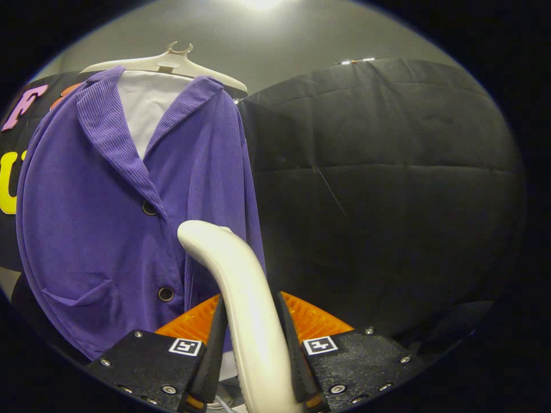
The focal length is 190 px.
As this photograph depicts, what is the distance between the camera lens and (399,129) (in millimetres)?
461

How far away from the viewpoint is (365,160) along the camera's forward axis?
544 mm

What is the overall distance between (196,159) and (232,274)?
188 millimetres

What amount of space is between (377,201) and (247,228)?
1.381 feet

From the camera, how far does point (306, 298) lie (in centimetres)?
63.7

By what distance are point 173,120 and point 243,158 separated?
0.455 feet

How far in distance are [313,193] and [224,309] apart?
0.59 meters

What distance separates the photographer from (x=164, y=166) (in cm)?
20.4

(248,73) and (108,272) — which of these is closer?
(108,272)

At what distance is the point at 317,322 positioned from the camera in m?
0.09

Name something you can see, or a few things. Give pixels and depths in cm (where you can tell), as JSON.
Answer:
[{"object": "white garment steamer", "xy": [246, 299], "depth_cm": 10.4}, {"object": "pale hanger", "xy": [171, 62]}, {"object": "purple jacket", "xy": [108, 230], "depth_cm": 14.9}]

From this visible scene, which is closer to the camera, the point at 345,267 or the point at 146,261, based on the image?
the point at 146,261

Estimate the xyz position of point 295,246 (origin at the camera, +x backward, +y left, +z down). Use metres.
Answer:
(-0.689, -0.079, 0.170)

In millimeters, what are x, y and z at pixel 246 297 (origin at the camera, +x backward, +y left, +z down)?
(-105, 17, 66)

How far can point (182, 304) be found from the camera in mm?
193

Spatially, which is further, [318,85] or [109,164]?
[318,85]

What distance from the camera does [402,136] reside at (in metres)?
0.46

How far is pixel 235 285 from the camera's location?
4.44 inches
